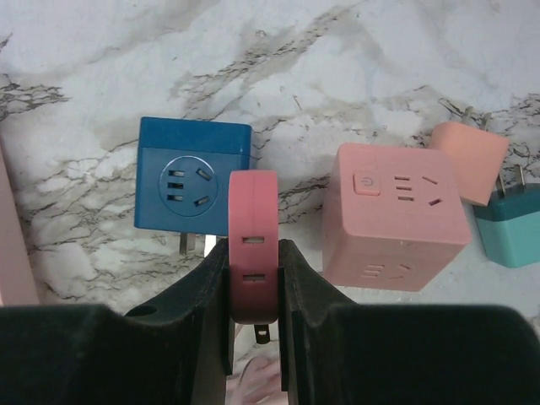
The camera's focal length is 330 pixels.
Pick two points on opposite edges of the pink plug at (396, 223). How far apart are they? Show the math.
Real size ≈ 7.9 cm
Opposite edges: (391, 288), (402, 148)
Apparent size = sqrt((402 - 391)^2 + (288 - 148)^2) = 140 px
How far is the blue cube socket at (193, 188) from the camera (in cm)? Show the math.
Real size ≈ 5.7 cm
Opposite edges: (190, 232), (198, 122)
Apparent size = sqrt((198 - 190)^2 + (232 - 122)^2) = 110 px
Depth = focal length * real size / apparent size = 330 * 5.7 / 110 = 17.1 cm
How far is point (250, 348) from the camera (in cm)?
23.7
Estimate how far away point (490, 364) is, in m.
0.030
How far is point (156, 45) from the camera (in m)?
0.223
